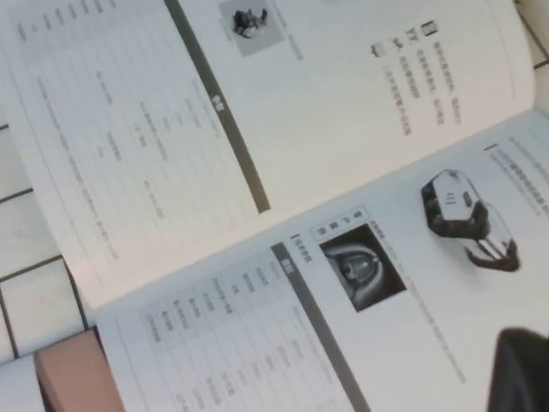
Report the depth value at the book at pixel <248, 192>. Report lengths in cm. In this image, the depth of the book at pixel <248, 192> is roughly 39.6 cm.
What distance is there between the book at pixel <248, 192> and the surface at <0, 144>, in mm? The Euclidean distance from the book at pixel <248, 192> to the surface at <0, 144> measures 167 mm.
